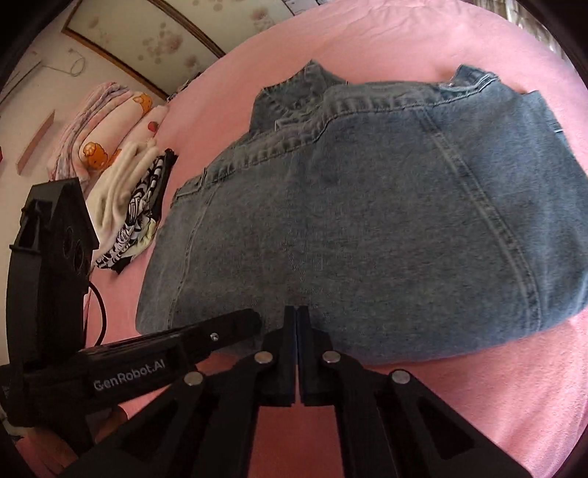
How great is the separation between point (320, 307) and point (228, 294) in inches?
3.09

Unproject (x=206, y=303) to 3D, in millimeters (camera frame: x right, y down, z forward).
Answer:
(-77, 44, 183)

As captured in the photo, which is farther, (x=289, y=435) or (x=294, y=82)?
(x=294, y=82)

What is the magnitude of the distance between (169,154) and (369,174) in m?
0.54

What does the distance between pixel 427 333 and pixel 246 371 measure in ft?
0.31

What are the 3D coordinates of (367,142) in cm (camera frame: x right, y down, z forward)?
(6.6, -10.1, 17.9)

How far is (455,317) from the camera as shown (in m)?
0.11

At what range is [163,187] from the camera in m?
0.46

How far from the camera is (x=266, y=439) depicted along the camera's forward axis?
150 millimetres

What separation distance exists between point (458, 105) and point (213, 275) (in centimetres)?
29.6

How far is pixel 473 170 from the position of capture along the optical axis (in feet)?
0.42

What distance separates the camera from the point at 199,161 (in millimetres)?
395

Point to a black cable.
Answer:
[104,316]

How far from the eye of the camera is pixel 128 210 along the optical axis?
369 millimetres

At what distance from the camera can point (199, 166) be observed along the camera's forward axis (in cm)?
38.5

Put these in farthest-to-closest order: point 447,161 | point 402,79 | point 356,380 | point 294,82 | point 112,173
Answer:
point 112,173
point 294,82
point 402,79
point 447,161
point 356,380

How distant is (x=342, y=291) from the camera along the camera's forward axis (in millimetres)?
129

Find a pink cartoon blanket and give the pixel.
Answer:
(107, 129)

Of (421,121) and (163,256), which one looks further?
(163,256)
